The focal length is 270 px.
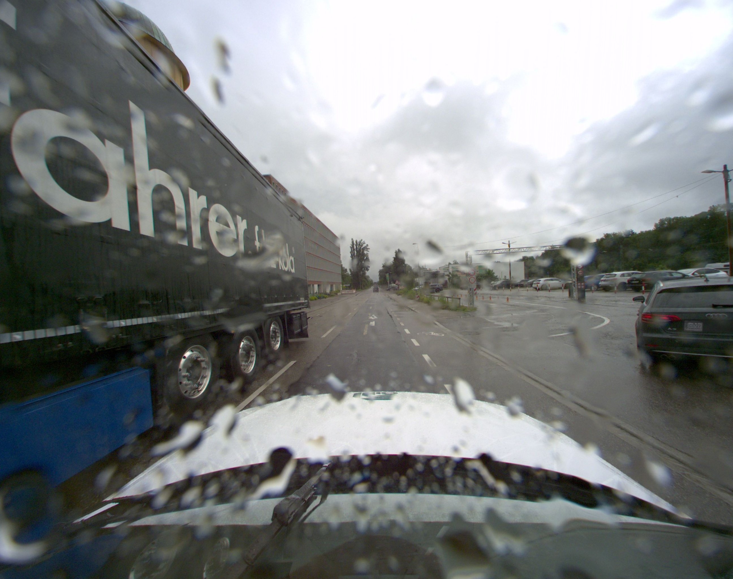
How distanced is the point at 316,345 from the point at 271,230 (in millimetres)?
3020

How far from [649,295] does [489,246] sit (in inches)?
499

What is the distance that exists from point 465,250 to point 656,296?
13.3 metres

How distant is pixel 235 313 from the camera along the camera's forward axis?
12.9ft

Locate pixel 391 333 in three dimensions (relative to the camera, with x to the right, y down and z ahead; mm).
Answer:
(632, 1463, 8904)

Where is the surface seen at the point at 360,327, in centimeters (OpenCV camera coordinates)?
(-42, 148, 1032)

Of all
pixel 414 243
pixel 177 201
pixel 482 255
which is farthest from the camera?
pixel 414 243

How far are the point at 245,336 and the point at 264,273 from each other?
1137mm

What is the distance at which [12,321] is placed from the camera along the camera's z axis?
158 cm

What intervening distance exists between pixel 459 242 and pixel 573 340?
36.1 ft

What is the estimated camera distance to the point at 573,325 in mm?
8698

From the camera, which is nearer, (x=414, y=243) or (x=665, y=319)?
(x=665, y=319)

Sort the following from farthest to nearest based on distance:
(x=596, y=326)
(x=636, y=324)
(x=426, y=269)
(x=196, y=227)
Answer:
(x=426, y=269), (x=596, y=326), (x=636, y=324), (x=196, y=227)

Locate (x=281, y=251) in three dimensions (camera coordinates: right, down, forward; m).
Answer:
(-2.06, -0.83, 6.26)

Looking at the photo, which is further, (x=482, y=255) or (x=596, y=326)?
(x=482, y=255)

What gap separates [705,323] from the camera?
155 inches

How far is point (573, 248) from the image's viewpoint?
56.8 ft

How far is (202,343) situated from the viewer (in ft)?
10.9

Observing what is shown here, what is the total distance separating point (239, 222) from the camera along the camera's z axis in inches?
177

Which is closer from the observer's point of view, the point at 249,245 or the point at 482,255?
the point at 249,245

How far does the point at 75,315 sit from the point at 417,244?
3007 centimetres

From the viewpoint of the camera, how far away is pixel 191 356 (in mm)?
3082

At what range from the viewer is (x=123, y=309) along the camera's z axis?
2.29 metres
